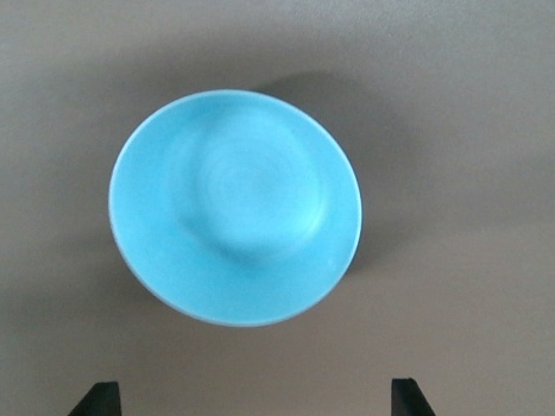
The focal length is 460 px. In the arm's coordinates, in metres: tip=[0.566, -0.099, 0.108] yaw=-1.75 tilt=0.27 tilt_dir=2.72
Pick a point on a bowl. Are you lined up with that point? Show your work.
Bowl: at (235, 206)
Going straight down, the gripper lands at: (278, 250)
Offset right in the image ≈ -0.024 m
Offset up in the image ≈ 0.027 m
Image right, in the arm's axes = (cos(yaw), sin(yaw)) = (cos(-1.75), sin(-1.75)) = (-0.178, -0.984)
Image up, in the arm's axes = (-sin(yaw), cos(yaw)) = (0.984, -0.178)
Move = offset right · image right + offset up · image up = -0.024 · (-0.178, -0.984) + 0.027 · (0.984, -0.178) = (0.031, 0.019) m
New position = tip + move = (0.566, -0.099) + (0.031, 0.019) = (0.597, -0.080) m
Distance to move = √(0.031² + 0.019²) = 0.036 m
Lined up (within 0.02 m)? 0.036 ≥ 0.02, so no
